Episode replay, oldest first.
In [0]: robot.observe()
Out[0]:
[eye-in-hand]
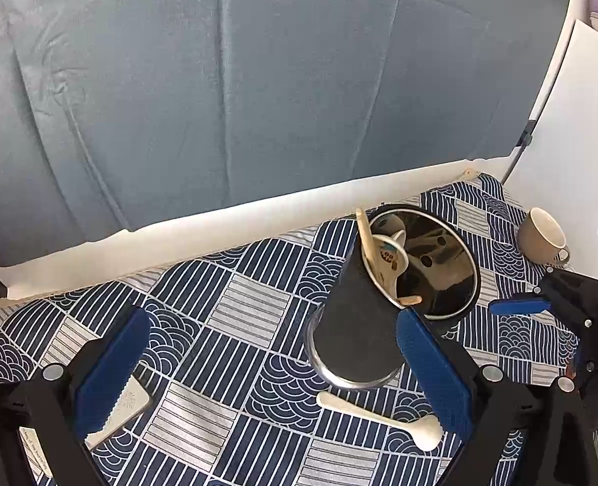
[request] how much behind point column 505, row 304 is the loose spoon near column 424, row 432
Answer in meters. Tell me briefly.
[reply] By about 0.038 metres.
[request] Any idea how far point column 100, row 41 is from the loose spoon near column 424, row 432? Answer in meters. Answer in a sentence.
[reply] I get 0.488 metres.
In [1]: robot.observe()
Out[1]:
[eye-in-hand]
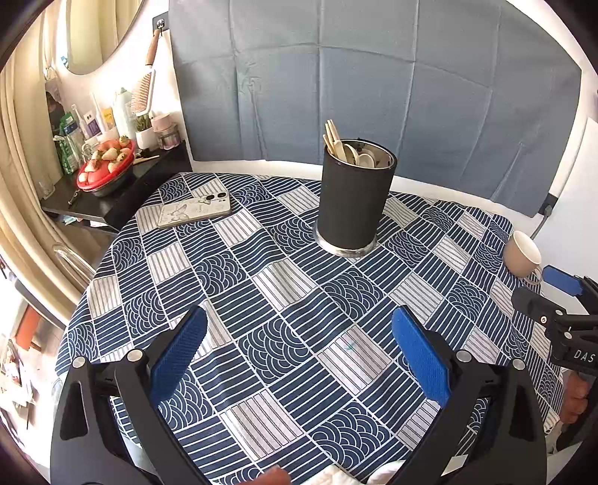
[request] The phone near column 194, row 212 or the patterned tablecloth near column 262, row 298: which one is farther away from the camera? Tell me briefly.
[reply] the phone
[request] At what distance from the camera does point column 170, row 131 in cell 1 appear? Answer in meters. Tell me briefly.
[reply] 0.515 metres, roughly.
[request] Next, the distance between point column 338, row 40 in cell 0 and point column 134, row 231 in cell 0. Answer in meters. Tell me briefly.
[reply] Looks like 0.349 metres.
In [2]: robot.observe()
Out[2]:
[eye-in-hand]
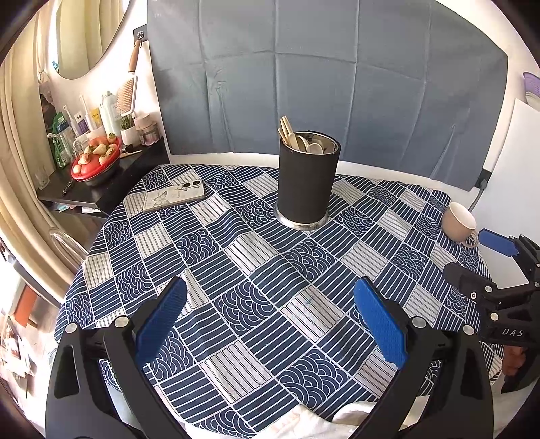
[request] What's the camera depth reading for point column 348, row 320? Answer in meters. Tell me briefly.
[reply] 0.277 metres, roughly.
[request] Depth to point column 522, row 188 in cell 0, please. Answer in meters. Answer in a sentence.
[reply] Its depth is about 0.769 metres.
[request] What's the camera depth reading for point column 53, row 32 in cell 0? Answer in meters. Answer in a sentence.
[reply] The depth is 0.149 metres.
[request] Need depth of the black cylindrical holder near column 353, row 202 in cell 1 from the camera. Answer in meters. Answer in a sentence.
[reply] It's roughly 0.308 metres from the lens.
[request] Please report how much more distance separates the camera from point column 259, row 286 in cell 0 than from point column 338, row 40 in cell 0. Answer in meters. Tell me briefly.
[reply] 0.079 metres more distance.
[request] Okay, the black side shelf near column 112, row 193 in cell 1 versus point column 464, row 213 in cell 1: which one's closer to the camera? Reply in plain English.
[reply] The black side shelf near column 112, row 193 in cell 1, by the look of it.
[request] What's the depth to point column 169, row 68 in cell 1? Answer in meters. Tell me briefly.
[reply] 0.412 metres or so.
